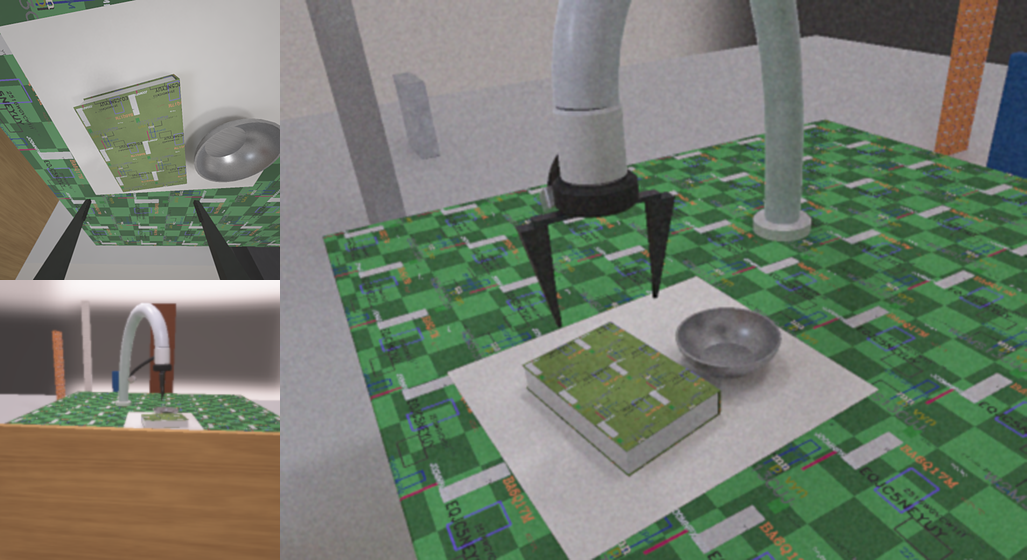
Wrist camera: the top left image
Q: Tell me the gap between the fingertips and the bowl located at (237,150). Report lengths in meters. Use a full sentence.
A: The separation between the fingertips and the bowl located at (237,150) measures 0.192 m.
